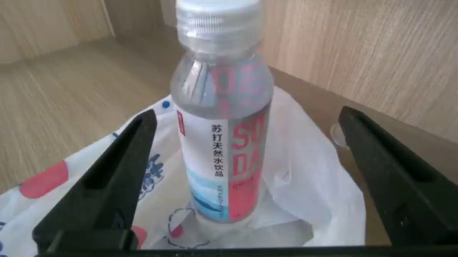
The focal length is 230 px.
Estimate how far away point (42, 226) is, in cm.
6.3
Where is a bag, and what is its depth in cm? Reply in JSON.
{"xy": [309, 214], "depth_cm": 19.8}
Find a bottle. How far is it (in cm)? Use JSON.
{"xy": [222, 84], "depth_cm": 10.2}
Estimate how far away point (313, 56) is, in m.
0.381
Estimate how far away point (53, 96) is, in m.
0.386
